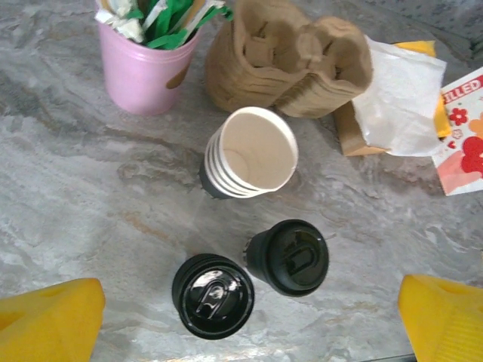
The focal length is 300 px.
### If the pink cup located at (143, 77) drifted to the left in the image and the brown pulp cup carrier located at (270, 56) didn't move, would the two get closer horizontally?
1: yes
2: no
2

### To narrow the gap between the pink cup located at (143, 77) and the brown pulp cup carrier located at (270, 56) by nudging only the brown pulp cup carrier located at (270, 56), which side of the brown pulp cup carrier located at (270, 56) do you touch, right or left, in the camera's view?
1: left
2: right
2

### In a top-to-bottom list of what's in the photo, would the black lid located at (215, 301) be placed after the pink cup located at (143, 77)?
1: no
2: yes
2

